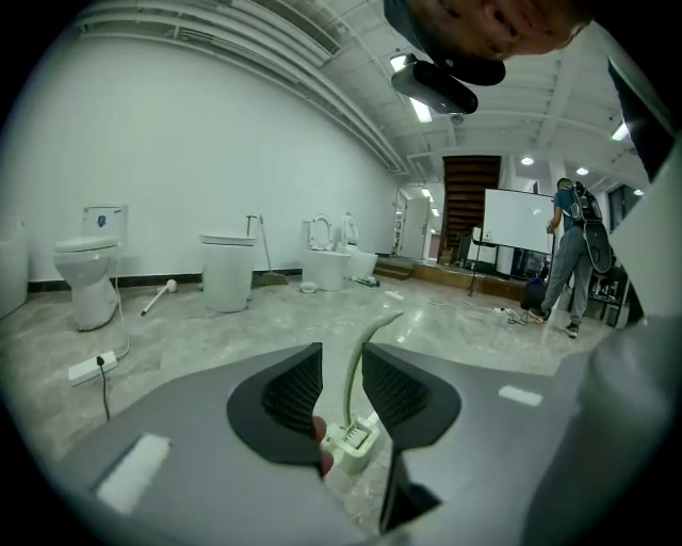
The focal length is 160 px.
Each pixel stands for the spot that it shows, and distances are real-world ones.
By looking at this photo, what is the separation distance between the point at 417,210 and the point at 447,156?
1.617 m

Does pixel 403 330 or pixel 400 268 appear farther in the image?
pixel 400 268

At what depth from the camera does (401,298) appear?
150.2cm

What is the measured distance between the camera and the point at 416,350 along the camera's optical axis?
0.721 metres

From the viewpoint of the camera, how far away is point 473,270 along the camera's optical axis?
8.340ft

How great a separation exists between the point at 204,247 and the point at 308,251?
0.968 metres

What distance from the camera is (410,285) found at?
2.167 metres

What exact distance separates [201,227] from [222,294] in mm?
865

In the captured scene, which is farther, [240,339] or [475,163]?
[475,163]

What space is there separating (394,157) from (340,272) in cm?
275.0

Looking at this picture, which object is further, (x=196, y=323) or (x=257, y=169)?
(x=257, y=169)

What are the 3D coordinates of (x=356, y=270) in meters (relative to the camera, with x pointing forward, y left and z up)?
(2.076, -0.181, -0.011)

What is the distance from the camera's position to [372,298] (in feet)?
4.904

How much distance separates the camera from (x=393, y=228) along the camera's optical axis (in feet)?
12.966

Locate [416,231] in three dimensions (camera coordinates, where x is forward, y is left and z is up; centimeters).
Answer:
(409.2, -200.1, 102.2)

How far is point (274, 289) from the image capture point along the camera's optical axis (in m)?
1.417

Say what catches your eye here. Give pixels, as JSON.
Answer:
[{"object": "toilet brush", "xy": [350, 381]}]

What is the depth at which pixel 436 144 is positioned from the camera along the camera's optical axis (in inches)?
97.61
